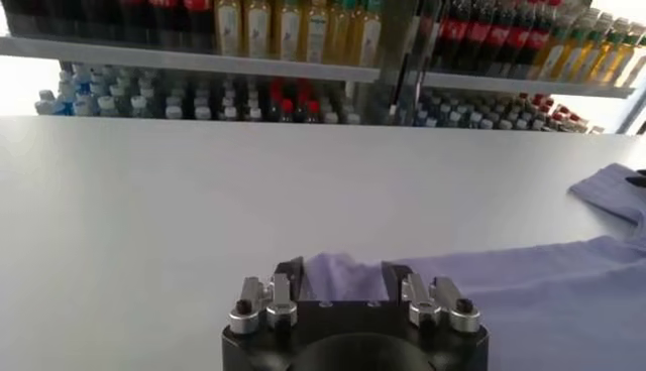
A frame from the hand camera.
**Give the depth of the surface at (256, 91) relative to the camera.
1: 550 mm
2: 1021 mm
3: 1895 mm
4: 296 mm**
2

**Tell me the distance from the viewpoint to the surface at (624, 213).
1: 656 mm
2: 356 mm**
2

**Is the surface at (113, 280) at a shallower depth than the surface at (311, 142)?
1: Yes
2: No**
1

**Please compare the surface at (225, 86) and the surface at (153, 134) and say which is nearer to the camera.
1: the surface at (153, 134)
2: the surface at (225, 86)**
1

**Distance between the surface at (311, 142) and the surface at (113, 280) please
1: 2188 mm
2: 1049 mm
3: 503 mm
4: 241 mm**
4

**Give me the depth of the surface at (315, 178).
1: 156 mm
2: 331 mm**
2

**how far is it the surface at (315, 178) to the surface at (153, 134)
1: 179 mm
2: 380 mm**
1

